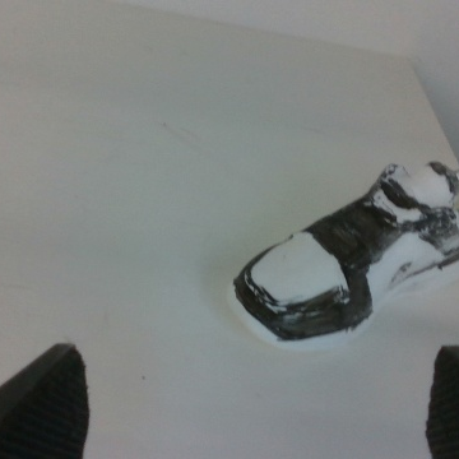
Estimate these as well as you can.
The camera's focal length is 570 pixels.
left/right shift for the shoe at pixel column 365, row 256: right 0.059 m
